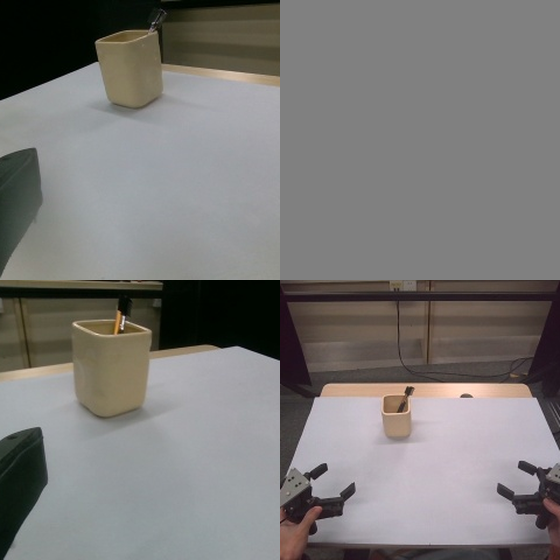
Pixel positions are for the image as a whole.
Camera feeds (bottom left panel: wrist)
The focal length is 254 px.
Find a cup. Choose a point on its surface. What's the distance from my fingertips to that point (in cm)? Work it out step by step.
Where the fingertips would meet: pixel (160, 436), depth ≈ 11.4 cm
Cup: pixel (110, 366), depth ≈ 29.5 cm
Forward = object depth - fingertip depth = 29.5 - 11.4 = 18.1 cm
Right of the fingertips ≈ -4.3 cm
Down from the fingertips ≈ -6.9 cm
Distance = √(forward² + right² + down²) = √(18.1² + (-4.3)² + (-6.9)²) = 19.8 cm
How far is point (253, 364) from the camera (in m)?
0.59
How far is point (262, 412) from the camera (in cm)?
39.0
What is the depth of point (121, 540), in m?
0.19
